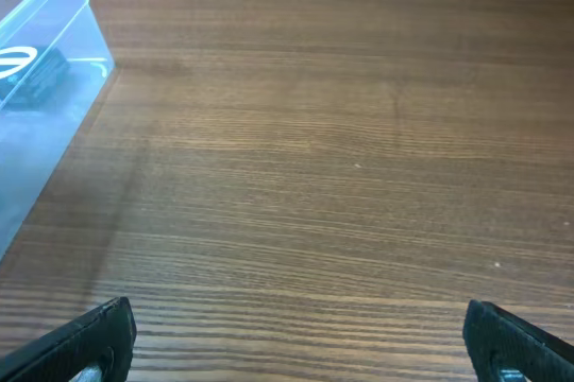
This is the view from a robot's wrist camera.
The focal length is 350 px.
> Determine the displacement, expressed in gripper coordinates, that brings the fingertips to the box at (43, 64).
left: 20.0 cm, up: 5.1 cm and forward: 19.8 cm
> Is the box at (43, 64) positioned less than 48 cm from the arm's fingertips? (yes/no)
yes
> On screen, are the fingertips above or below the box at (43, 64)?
below
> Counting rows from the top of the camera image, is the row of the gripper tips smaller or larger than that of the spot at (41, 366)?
smaller
